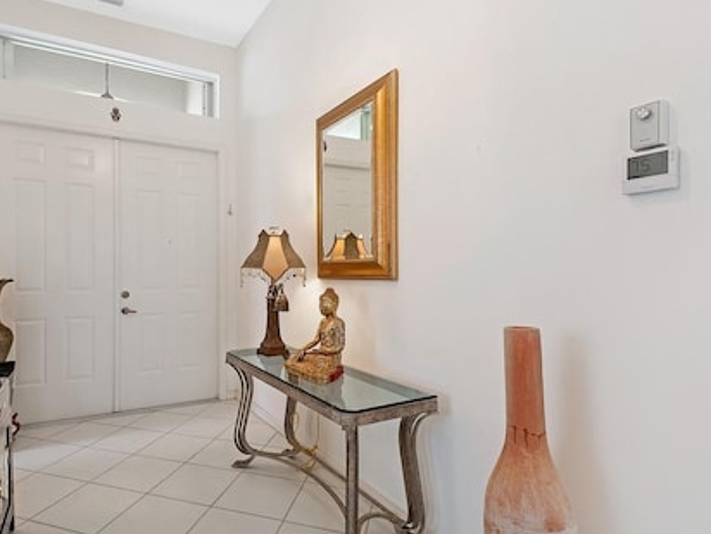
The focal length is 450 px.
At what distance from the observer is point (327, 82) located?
2.69 meters

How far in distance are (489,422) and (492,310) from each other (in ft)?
1.35

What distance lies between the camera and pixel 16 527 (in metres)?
1.93

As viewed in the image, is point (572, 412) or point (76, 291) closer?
point (572, 412)

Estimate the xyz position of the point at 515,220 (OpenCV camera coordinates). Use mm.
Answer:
(536, -169, 1691)

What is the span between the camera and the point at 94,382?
337 cm

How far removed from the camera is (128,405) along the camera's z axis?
3541 mm

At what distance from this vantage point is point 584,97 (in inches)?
58.1

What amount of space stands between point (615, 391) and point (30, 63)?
13.4 ft

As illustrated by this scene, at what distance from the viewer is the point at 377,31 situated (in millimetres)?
2281

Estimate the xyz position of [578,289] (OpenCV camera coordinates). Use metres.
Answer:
(0.66, 0.06, 1.52)

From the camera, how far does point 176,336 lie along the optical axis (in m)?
3.76

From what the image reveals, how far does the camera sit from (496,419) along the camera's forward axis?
1776 mm

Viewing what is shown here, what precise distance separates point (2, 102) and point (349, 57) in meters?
2.53

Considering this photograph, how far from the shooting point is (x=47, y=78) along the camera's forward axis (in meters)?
3.13

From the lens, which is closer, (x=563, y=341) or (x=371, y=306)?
(x=563, y=341)

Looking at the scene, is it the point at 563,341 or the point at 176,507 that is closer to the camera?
the point at 563,341

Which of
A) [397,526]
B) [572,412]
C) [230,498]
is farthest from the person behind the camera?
[230,498]

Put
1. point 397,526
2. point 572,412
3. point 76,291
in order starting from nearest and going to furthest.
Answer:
point 572,412 < point 397,526 < point 76,291

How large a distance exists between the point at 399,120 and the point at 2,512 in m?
2.42

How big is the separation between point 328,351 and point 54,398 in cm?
248

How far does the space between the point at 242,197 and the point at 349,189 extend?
167 centimetres

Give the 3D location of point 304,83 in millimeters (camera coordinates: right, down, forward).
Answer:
(-351, -1215, 2920)
